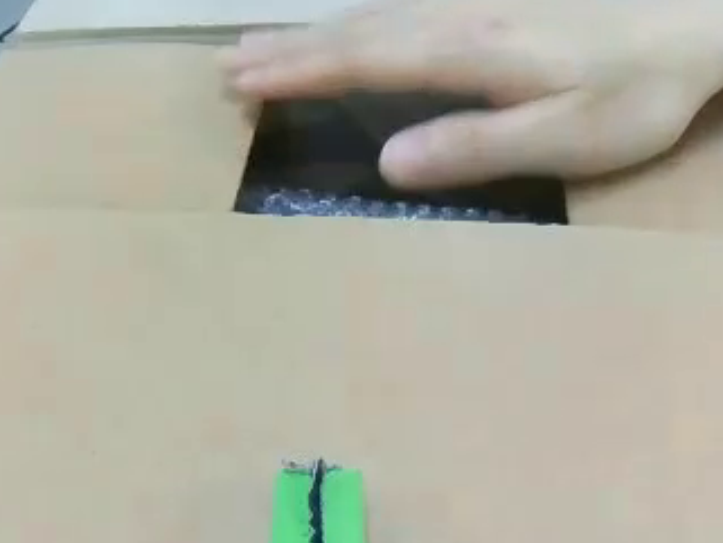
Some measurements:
between the surface at (x=555, y=57) and the surface at (x=395, y=397) which is further from camera -> The surface at (x=555, y=57).
Checking: how far is the surface at (x=417, y=262) from my camera right now? -> 7.9 inches.
Range to the surface at (x=462, y=444)? -> 6.6 inches.
Determine whether the surface at (x=257, y=289) is positioned farther from the camera than the surface at (x=523, y=88). Answer yes or no. -> No.
How much is the distance from the surface at (x=555, y=57) to the surface at (x=523, y=88)? -> 0.6 inches.
